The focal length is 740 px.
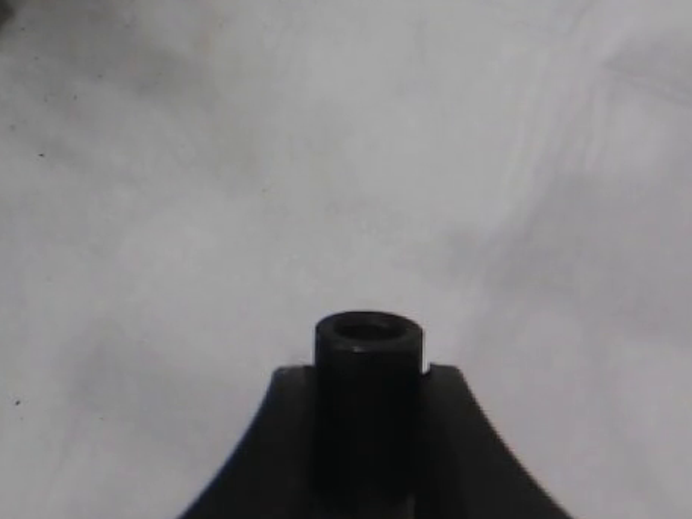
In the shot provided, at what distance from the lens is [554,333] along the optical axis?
0.337 metres

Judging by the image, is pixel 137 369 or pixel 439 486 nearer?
pixel 439 486

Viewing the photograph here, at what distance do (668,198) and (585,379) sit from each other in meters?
0.091

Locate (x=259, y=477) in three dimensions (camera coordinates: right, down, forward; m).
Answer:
(-0.010, 0.024, 0.088)

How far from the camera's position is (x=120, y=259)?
333 millimetres

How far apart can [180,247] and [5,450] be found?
11.1 centimetres

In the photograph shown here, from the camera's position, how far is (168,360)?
33.3 cm

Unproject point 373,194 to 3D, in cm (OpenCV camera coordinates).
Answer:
(1.2, -3.0, 33.6)

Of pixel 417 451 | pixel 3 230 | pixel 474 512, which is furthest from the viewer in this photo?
pixel 3 230

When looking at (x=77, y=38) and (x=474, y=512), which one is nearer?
(x=474, y=512)

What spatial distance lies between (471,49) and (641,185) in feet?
0.330

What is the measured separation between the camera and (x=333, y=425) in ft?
0.364

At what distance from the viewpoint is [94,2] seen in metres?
0.335

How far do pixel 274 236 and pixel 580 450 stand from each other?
165 mm

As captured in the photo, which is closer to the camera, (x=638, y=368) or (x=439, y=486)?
(x=439, y=486)

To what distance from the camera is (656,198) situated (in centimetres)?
34.0

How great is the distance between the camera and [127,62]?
0.335m

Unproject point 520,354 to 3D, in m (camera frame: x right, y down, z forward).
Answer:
(0.078, 0.042, 0.337)

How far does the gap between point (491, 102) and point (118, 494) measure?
0.237 meters

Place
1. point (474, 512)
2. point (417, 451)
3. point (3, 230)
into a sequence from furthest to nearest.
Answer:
point (3, 230) > point (417, 451) > point (474, 512)

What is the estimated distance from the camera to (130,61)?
335mm

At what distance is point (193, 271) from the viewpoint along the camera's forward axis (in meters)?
0.334

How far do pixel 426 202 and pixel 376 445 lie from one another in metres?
0.235
